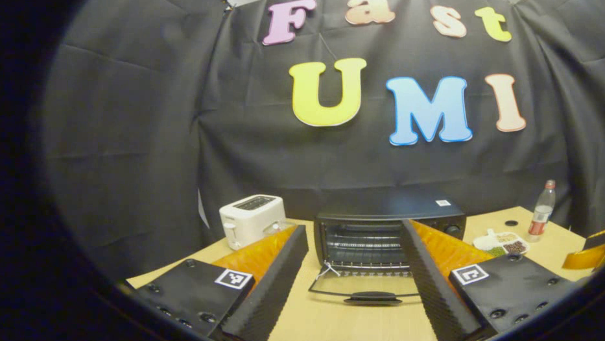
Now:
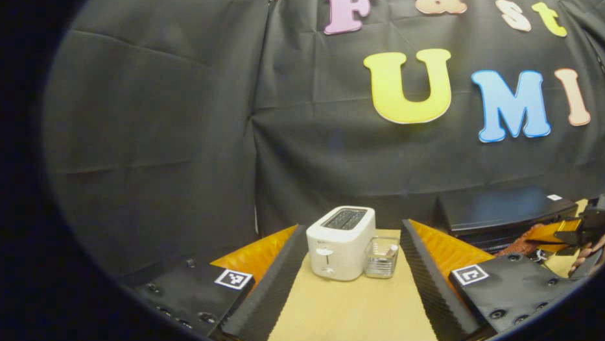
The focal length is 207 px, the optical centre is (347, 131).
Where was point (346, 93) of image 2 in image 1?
[273, 98]
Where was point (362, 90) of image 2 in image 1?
[286, 96]
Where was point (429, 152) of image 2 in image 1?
[338, 152]
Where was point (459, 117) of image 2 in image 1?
[373, 122]
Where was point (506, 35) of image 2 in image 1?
[434, 42]
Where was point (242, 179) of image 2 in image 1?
[188, 170]
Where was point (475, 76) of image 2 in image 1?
[390, 83]
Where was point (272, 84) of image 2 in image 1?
[216, 89]
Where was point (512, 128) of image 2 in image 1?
[426, 132]
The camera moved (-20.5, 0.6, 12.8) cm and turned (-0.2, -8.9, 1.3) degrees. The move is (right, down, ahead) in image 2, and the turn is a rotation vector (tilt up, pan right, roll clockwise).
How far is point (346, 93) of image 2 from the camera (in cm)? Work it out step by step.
Match in image 1: (273, 98)
Lens distortion: too large to triangulate
Depth by eye ≈ 82.5 cm
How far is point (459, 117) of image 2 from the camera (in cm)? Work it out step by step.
Match in image 1: (373, 122)
Lens distortion: too large to triangulate
Depth by eye ≈ 70.9 cm
